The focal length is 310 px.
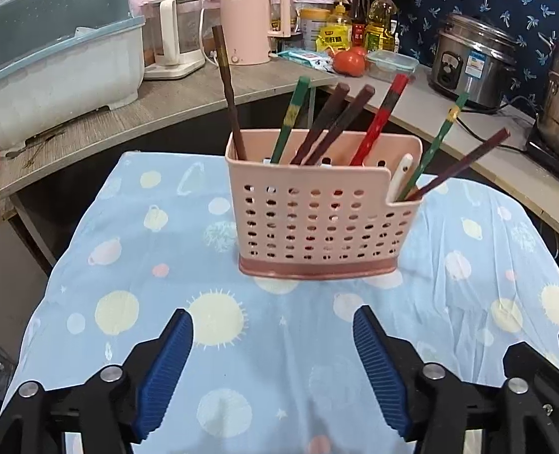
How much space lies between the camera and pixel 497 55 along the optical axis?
22.87 inches

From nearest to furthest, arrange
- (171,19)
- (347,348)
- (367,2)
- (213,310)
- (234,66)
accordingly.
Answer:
(347,348) < (213,310) < (171,19) < (234,66) < (367,2)

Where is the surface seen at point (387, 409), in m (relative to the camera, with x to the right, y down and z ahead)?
(0.033, 0.054, 0.076)

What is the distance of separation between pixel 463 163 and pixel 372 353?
0.641 ft

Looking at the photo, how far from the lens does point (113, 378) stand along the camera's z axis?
0.216 ft

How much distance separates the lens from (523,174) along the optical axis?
487 millimetres

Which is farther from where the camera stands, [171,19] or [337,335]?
[171,19]

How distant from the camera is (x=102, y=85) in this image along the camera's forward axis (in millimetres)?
483

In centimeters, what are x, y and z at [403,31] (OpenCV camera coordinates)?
(53.0, -82.7, 104.3)

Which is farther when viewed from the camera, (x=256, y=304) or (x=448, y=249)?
(x=448, y=249)

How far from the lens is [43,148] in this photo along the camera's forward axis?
1.446 ft

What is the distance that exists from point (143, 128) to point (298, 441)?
0.514 m

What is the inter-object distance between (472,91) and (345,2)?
0.596 m

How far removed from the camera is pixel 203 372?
0.256 metres

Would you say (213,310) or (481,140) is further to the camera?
(481,140)

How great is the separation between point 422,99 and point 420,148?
0.564 m

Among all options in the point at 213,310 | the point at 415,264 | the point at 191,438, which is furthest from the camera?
the point at 415,264

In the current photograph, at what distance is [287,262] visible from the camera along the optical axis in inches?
12.80

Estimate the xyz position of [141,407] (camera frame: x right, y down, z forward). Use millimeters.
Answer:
(-34, 44, 61)

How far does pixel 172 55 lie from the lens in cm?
62.9

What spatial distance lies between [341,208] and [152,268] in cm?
22.2

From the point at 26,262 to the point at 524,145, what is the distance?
122.4 centimetres

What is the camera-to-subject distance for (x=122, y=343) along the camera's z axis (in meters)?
0.266
